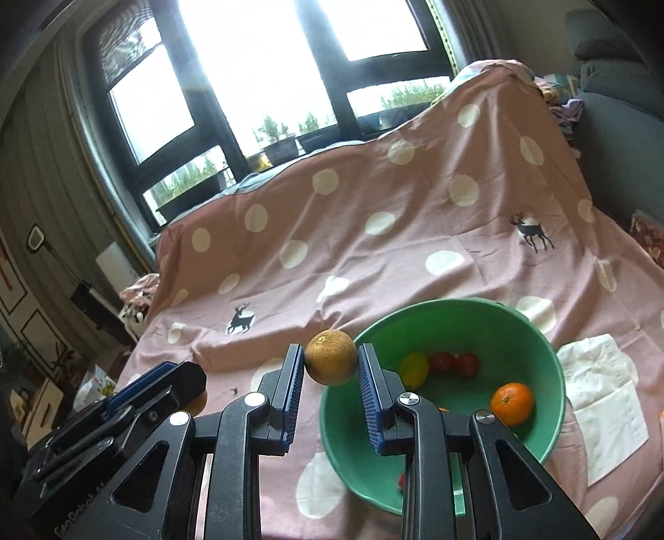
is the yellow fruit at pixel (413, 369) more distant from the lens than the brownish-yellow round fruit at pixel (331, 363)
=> Yes
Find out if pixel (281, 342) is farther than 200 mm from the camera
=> Yes
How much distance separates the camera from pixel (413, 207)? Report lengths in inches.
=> It's about 20.1 in away.
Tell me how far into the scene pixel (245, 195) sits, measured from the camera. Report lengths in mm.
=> It's about 616 mm away.
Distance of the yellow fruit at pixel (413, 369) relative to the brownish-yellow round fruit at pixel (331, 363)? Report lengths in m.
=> About 0.169 m apart.
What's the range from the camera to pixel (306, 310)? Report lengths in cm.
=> 42.1 cm.
